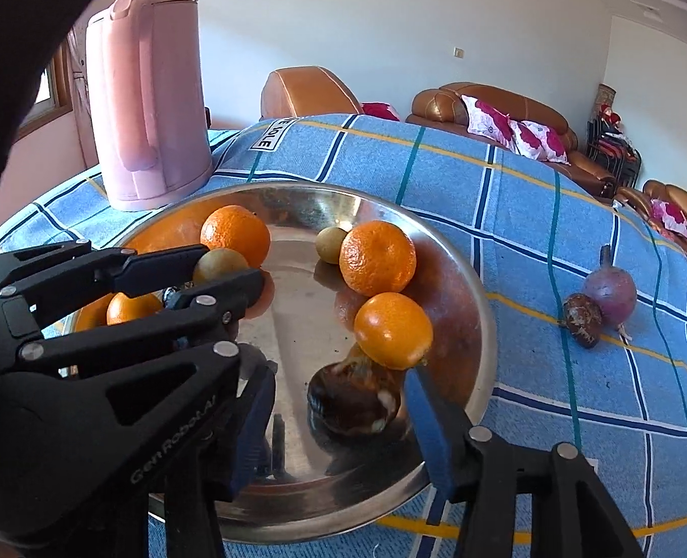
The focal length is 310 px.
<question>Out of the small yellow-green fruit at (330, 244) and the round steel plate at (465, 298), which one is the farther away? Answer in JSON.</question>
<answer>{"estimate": "small yellow-green fruit"}</answer>
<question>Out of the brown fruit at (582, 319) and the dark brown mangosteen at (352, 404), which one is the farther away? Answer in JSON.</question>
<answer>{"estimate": "brown fruit"}</answer>
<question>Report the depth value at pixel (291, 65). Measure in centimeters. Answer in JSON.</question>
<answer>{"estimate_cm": 186.2}</answer>
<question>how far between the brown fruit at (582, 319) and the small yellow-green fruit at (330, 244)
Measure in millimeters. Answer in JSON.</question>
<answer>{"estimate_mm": 185}</answer>
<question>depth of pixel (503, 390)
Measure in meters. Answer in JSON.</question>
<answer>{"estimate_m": 0.148}</answer>
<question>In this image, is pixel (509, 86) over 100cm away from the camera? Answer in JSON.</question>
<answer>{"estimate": true}</answer>
